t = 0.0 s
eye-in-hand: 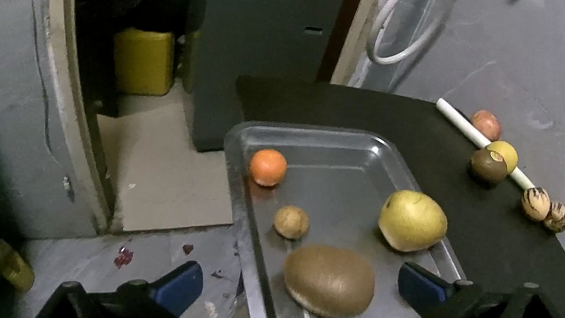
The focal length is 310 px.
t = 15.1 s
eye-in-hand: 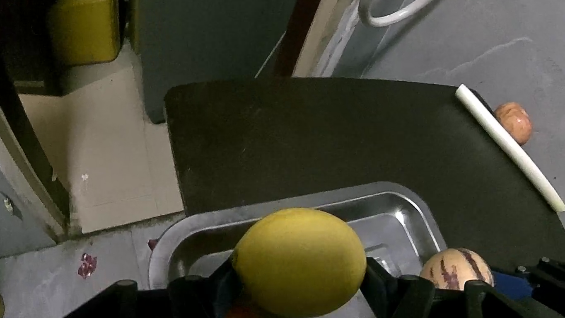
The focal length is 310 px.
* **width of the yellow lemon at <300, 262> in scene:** 5.7 centimeters
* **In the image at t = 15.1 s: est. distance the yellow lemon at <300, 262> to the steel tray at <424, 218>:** 14.1 centimeters
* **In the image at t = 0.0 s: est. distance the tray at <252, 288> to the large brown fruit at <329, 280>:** 5.2 centimeters
